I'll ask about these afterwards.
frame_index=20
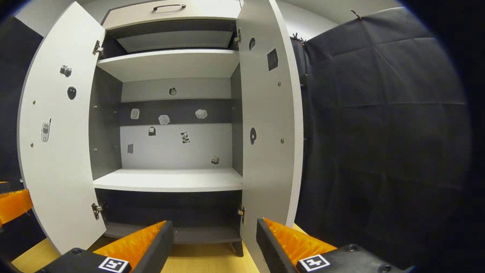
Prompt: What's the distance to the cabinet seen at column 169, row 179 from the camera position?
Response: From where the picture was taken, the cabinet seen at column 169, row 179 is about 49.8 centimeters away.

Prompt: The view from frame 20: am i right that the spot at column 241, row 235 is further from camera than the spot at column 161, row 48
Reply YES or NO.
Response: NO

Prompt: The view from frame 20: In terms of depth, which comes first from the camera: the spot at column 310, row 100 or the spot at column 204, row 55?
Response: Of the spot at column 310, row 100 and the spot at column 204, row 55, the one in front from the camera's view is the spot at column 204, row 55.

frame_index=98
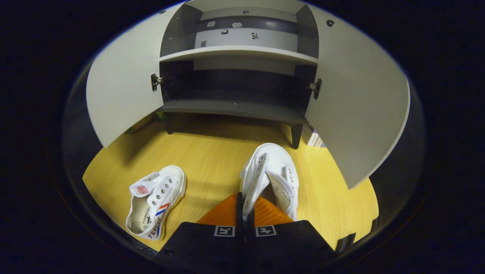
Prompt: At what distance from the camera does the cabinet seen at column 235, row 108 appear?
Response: The estimated depth of the cabinet seen at column 235, row 108 from the camera is 33.3 centimeters.

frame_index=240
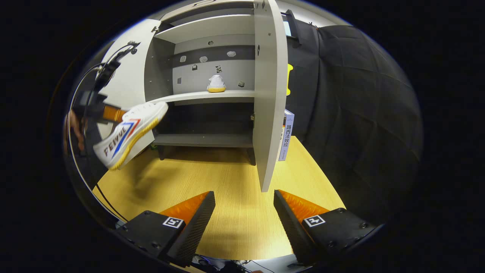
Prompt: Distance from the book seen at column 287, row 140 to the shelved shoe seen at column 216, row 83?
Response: The book seen at column 287, row 140 lies at a distance from the shelved shoe seen at column 216, row 83 of about 39.6 centimeters.

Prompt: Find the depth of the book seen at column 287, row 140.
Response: The photo places the book seen at column 287, row 140 at a depth of 50.5 centimeters.

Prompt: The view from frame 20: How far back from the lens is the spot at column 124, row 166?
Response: The distance from the camera to the spot at column 124, row 166 is 62.4 centimeters.

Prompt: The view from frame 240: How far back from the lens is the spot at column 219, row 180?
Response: The depth of the spot at column 219, row 180 is 43.9 centimeters.

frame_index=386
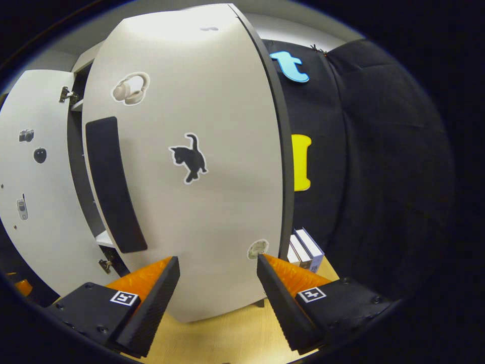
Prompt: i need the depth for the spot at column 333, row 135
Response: The z-distance from the camera to the spot at column 333, row 135 is 69.1 centimeters.

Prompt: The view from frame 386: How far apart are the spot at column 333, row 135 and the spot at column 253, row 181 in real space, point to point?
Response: The distance of the spot at column 333, row 135 from the spot at column 253, row 181 is about 70.6 centimeters.

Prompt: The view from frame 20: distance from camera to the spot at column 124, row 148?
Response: From where the picture was taken, the spot at column 124, row 148 is about 62.8 centimeters away.

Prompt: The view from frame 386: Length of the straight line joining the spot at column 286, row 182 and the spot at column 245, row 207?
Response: The actual distance between the spot at column 286, row 182 and the spot at column 245, row 207 is close to 7.4 centimeters.

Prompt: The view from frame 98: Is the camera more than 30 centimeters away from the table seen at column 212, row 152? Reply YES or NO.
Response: YES

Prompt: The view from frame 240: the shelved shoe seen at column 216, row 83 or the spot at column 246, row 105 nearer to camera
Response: Of the shelved shoe seen at column 216, row 83 and the spot at column 246, row 105, the shallower in depth is the shelved shoe seen at column 216, row 83.

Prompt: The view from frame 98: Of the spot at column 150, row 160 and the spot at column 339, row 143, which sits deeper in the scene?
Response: Of the spot at column 150, row 160 and the spot at column 339, row 143, the one with the larger depth is the spot at column 150, row 160.

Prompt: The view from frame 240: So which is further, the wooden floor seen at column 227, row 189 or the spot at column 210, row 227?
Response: Between the spot at column 210, row 227 and the wooden floor seen at column 227, row 189, the one that lies farther from the camera is the wooden floor seen at column 227, row 189.

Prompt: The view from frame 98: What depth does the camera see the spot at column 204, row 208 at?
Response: The camera sees the spot at column 204, row 208 at a depth of 21.3 centimeters.

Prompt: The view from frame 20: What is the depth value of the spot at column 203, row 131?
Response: The distance from the camera to the spot at column 203, row 131 comes out to 71.9 centimeters.

